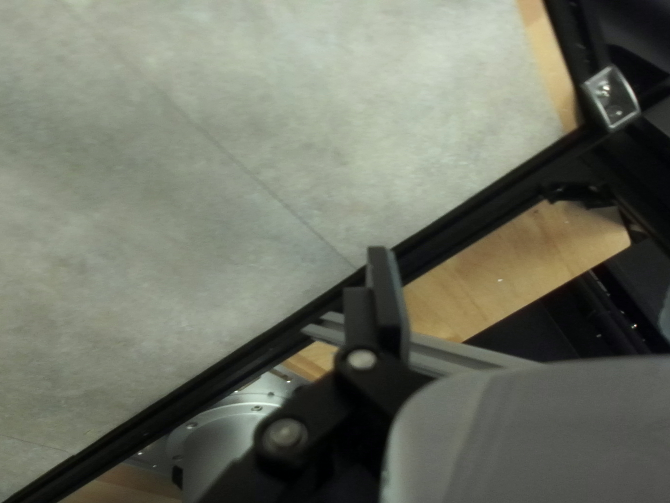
depth check: the spot at column 277, row 28 beyond the spot at column 76, row 439?
A. Yes
B. No
Answer: B
Can you tell if the spot at column 306, row 80 is more than 200 mm away from the camera?
A. No
B. Yes
Answer: B
How far is it from the spot at column 66, row 188 over to the spot at column 311, row 95?
A. 136 mm
B. 248 mm
C. 452 mm
D. 75 mm
Answer: A
